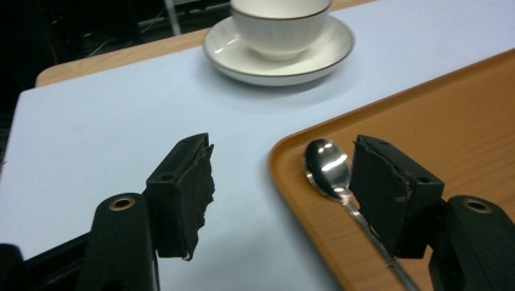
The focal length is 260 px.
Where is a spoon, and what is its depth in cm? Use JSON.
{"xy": [326, 160], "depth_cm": 20.7}
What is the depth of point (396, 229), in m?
0.078
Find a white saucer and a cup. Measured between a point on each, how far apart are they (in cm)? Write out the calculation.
White saucer: pixel (237, 61), depth ≈ 32.7 cm
Cup: pixel (279, 24), depth ≈ 26.3 cm
Offset across the image ≈ 5.0 cm
Depth offset = 32.7 - 26.3 = 6.4 cm
Total distance = √(offset across the image² + depth offset²) = √(5.0² + 6.4²) = 8.1 cm
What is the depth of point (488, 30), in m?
0.376
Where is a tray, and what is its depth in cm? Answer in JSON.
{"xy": [446, 120], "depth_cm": 25.1}
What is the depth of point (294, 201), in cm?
19.6
